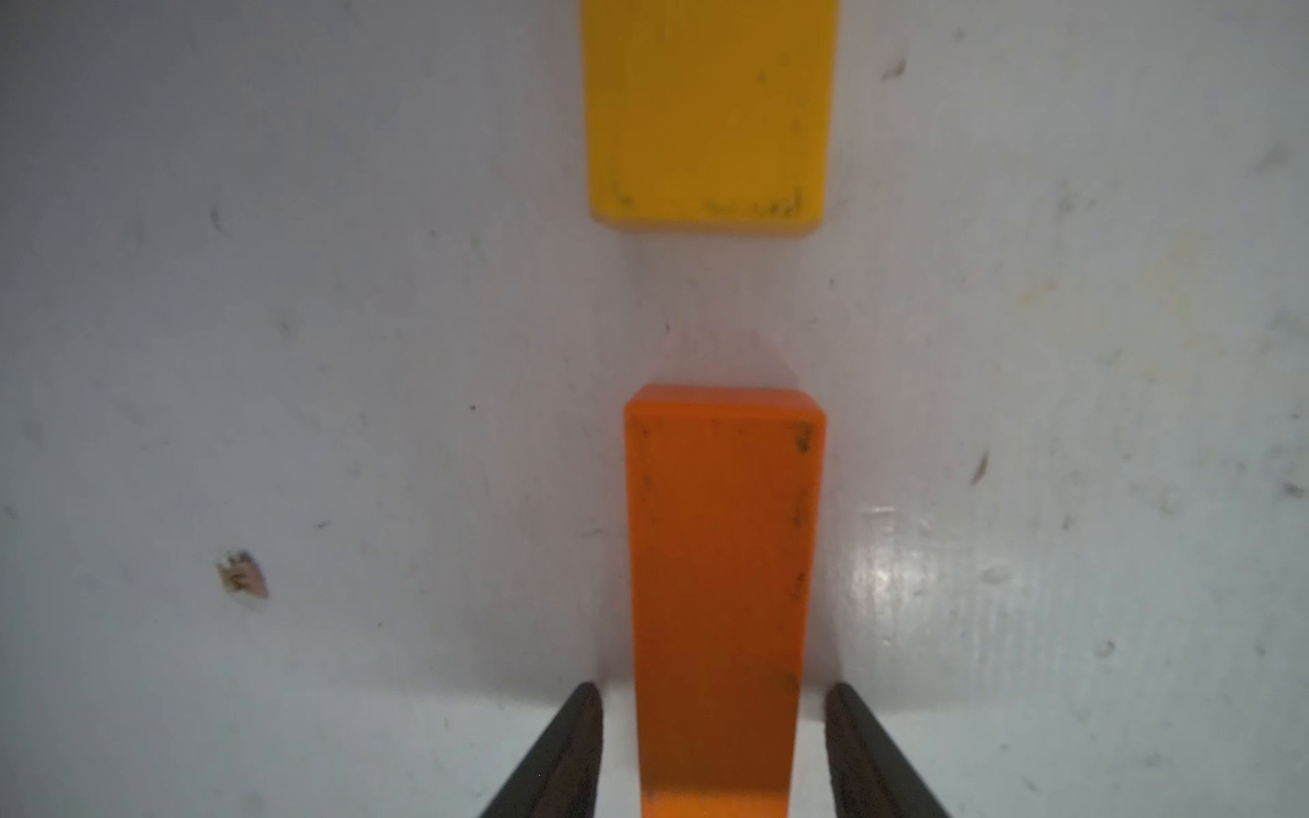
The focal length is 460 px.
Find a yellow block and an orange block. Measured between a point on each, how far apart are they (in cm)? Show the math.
Yellow block: pixel (706, 75), depth ≈ 5.3 cm
Orange block: pixel (733, 598), depth ≈ 7.0 cm
Difference in the image plane ≈ 6.3 cm
Depth difference = 7.0 - 5.3 = 1.7 cm
Straight-line distance = sqrt(difference in the image plane^2 + depth difference^2) = sqrt(6.3^2 + 1.7^2) = 6.5 cm
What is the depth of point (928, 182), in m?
0.06
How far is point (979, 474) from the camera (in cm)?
7.7
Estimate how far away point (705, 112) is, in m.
0.05
